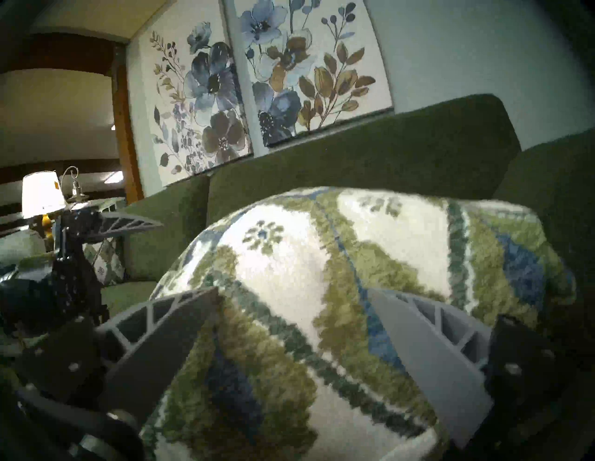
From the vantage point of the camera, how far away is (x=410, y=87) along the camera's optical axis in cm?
79.9

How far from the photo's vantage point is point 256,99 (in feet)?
3.520

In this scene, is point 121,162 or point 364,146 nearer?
point 364,146

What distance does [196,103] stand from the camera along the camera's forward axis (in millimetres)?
1239

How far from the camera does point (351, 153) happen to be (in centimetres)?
60.3

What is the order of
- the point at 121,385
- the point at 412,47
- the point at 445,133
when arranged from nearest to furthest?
the point at 121,385
the point at 445,133
the point at 412,47

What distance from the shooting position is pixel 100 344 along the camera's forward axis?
0.056 metres

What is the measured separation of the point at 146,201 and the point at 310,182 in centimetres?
92.8

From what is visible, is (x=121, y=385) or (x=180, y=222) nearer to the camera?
(x=121, y=385)

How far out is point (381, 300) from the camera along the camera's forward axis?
9.1 cm

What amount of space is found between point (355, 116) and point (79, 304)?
1.007 m

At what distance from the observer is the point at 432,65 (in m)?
0.743

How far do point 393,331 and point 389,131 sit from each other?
1.988 ft

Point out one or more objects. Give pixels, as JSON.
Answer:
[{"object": "cushion", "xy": [322, 273]}]

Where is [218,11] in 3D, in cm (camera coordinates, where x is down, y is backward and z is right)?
(-121.5, -103.7, -41.9)

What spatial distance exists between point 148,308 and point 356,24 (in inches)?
46.19

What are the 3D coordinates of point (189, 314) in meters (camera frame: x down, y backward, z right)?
(0.035, -0.088, -0.043)

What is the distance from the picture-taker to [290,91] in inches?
38.91
